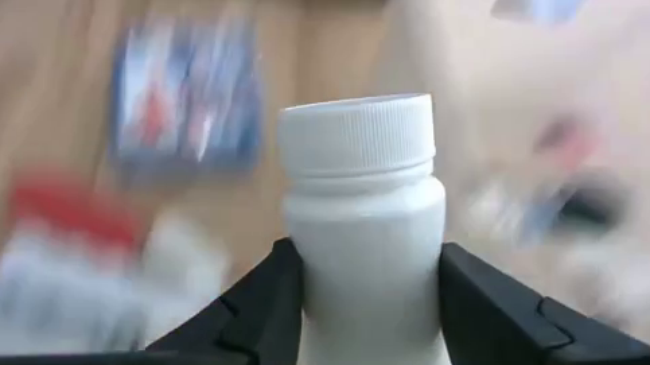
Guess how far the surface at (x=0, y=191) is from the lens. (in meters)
0.376 meters
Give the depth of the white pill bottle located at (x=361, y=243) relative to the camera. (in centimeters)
9.0 centimeters
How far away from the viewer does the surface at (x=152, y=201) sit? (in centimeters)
39.4 centimeters
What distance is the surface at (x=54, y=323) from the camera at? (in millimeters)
307 millimeters
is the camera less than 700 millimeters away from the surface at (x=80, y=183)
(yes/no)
Yes
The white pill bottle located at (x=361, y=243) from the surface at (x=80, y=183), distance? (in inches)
14.8 inches
